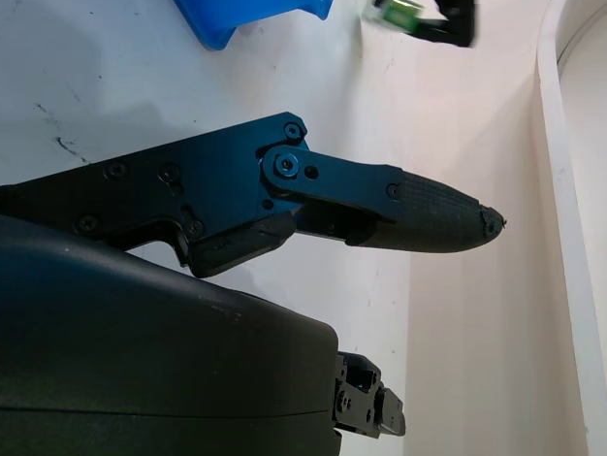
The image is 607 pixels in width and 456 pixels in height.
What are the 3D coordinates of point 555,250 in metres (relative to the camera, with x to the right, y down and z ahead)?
(0.331, 0.030, 0.489)

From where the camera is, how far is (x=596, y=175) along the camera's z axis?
24.10 inches

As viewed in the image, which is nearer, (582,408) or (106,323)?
(106,323)

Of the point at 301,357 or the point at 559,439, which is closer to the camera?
the point at 301,357

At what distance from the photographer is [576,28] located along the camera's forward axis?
2.350ft

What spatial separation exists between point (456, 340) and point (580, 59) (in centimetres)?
59.0

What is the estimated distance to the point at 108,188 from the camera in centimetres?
7.3

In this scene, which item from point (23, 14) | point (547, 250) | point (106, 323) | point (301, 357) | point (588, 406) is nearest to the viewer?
point (106, 323)

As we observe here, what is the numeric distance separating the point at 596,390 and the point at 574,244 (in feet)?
0.541

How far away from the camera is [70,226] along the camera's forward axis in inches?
2.75

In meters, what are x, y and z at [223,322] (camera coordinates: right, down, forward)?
(-0.014, 0.016, 0.066)

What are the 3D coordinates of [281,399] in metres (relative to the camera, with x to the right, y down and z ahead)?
(-0.004, 0.034, 0.074)

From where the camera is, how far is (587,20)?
0.715 meters

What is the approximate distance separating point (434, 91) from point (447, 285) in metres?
0.411

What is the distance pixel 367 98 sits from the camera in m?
0.475

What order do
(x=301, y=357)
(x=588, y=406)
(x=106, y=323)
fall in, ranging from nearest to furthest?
(x=106, y=323) → (x=301, y=357) → (x=588, y=406)

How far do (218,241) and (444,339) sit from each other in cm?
56.7

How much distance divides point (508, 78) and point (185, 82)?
0.727m

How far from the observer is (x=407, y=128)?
677 millimetres

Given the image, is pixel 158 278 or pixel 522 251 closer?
pixel 158 278

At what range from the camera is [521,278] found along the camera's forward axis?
1.852ft

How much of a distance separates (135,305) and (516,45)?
899 millimetres

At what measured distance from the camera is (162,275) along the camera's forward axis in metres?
0.062
